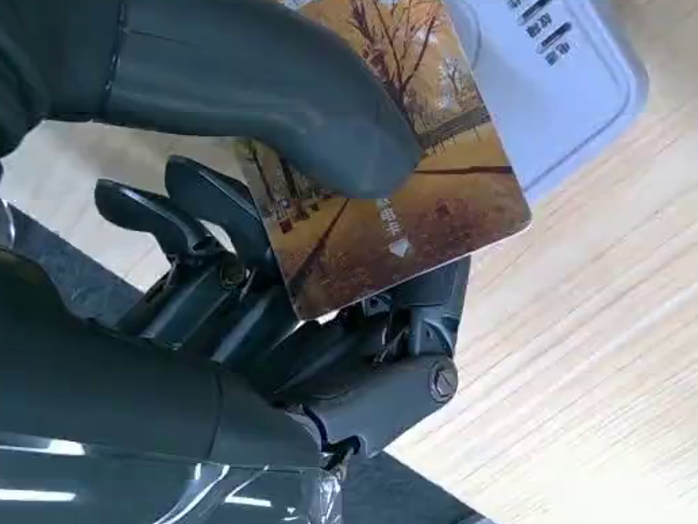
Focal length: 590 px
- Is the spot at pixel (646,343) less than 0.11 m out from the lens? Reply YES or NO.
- NO
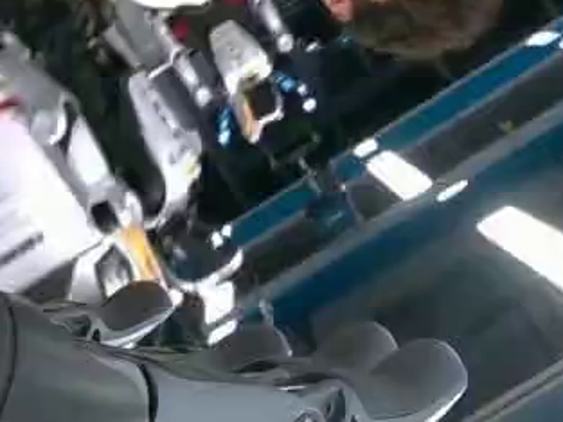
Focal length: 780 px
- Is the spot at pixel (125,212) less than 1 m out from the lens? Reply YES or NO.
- NO
